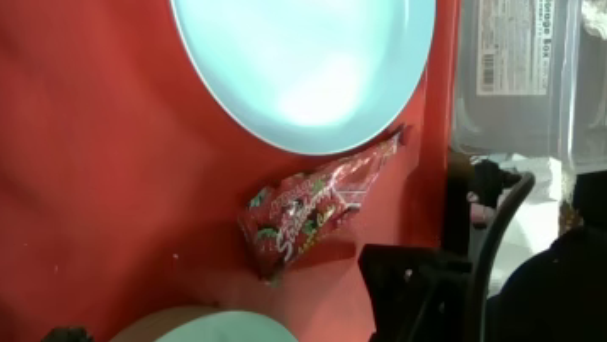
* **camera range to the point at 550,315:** 0.163 meters
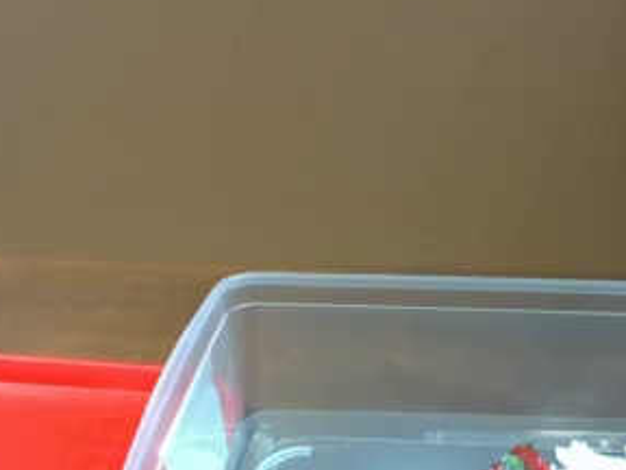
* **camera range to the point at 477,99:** 0.569 meters
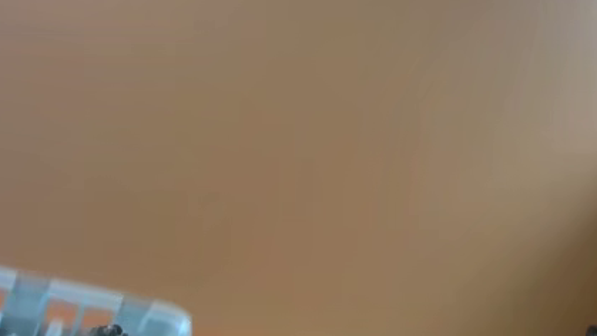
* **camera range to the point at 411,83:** 0.658 meters
